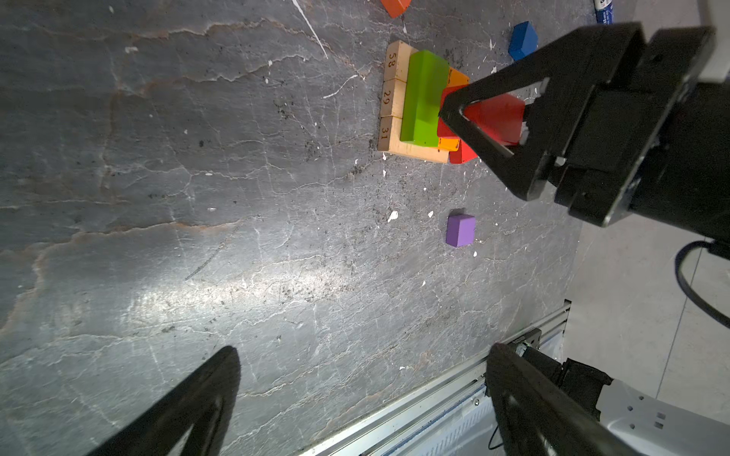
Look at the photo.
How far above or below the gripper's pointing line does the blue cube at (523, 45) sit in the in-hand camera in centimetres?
Up 11.9 centimeters.
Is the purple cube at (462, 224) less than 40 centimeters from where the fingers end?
Yes.
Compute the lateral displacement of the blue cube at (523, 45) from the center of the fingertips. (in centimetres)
Right 18.0 centimeters.
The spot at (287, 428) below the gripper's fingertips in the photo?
Yes.
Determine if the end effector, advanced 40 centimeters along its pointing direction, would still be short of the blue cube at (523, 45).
No.
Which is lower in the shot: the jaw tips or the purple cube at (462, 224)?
The jaw tips.
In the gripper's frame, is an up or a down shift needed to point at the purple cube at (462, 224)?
Down.
